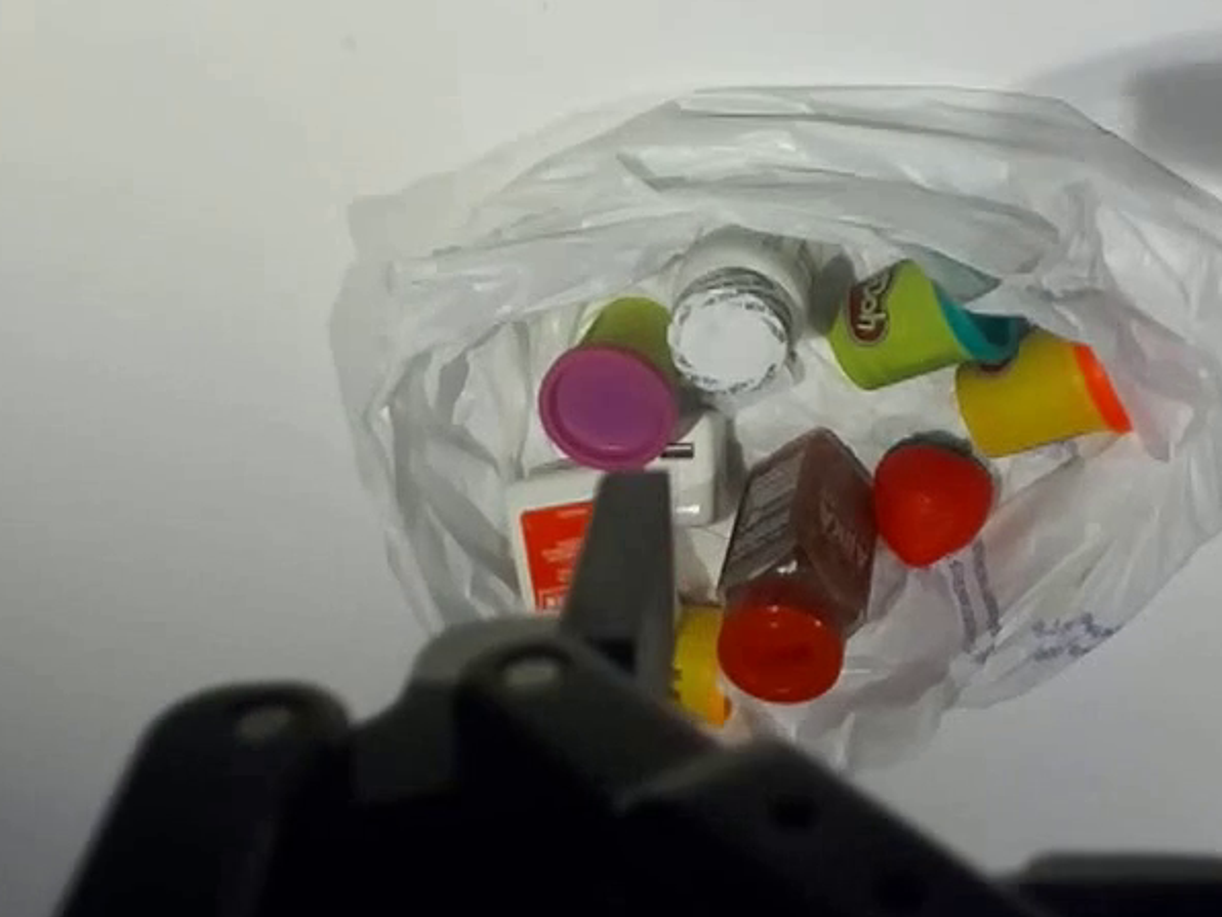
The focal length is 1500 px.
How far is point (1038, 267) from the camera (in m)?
0.537
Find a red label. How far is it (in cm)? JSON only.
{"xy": [866, 306], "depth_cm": 55.6}
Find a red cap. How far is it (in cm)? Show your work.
Position in the image: (776, 634)
Opposite edges: (729, 601), (821, 692)
Span in the image = √((821 − 729)² + (692 − 601)²) = 129 px
Physical span ≈ 4.4 cm
Depth = focal length × physical span ÷ span in the image = 1500 × 4.4 ÷ 129 = 51.2 cm
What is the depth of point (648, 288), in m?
0.578
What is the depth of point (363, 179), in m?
0.578
